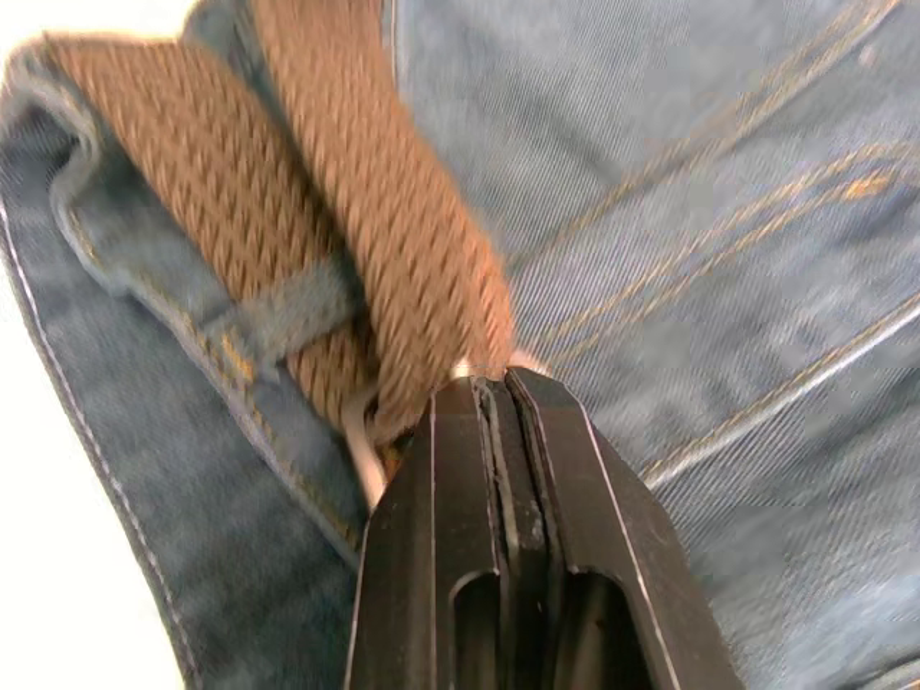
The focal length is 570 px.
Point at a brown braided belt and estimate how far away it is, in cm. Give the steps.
Position in the image: (266, 204)
Edges: (204, 258), (403, 108)
Apparent size = sqrt((403 - 204)**2 + (258 - 108)**2) = 249 px
Real size ~ 5.4 cm
Distance = focal length * real size / apparent size = 570 * 5.4 / 249 = 12.4 cm
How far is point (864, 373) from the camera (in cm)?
12.4
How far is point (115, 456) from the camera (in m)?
0.106
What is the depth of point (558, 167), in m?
0.163
